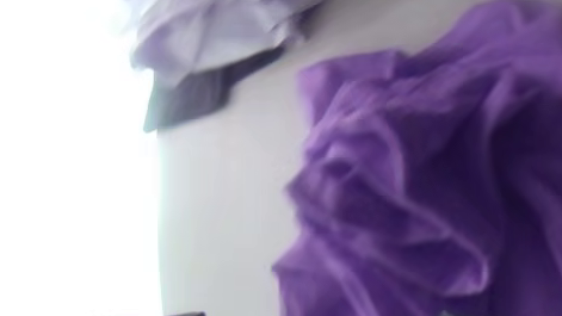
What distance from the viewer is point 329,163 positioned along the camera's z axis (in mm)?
176

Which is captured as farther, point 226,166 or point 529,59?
point 226,166

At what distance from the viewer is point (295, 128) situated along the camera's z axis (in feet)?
1.144

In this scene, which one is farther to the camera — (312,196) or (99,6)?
(99,6)

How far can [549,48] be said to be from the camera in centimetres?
18.9

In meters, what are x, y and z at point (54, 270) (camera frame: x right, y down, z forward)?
(-0.297, 0.132, 0.461)

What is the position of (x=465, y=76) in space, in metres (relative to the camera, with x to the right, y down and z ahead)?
(0.085, -0.040, 0.176)

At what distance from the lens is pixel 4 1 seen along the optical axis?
1.707 ft

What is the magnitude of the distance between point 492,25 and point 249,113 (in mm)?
235

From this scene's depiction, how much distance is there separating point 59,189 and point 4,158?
0.092m

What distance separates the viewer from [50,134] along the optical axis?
0.526 metres

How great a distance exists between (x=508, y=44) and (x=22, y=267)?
1.794 feet

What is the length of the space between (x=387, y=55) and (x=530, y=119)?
5.11 inches

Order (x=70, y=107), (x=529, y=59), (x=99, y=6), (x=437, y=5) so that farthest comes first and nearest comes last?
(x=99, y=6), (x=70, y=107), (x=437, y=5), (x=529, y=59)

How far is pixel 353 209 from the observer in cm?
17.2

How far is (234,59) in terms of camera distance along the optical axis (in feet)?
1.274

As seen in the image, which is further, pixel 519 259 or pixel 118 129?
pixel 118 129

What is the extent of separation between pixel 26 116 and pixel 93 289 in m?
0.261

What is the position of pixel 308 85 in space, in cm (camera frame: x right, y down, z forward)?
(2.0, -5.4, 30.2)

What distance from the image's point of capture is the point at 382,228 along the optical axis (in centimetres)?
16.9

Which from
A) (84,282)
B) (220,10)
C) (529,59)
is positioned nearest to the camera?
(529,59)

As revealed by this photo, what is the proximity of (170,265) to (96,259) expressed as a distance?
14.8 cm

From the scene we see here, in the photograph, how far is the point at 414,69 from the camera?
257 mm
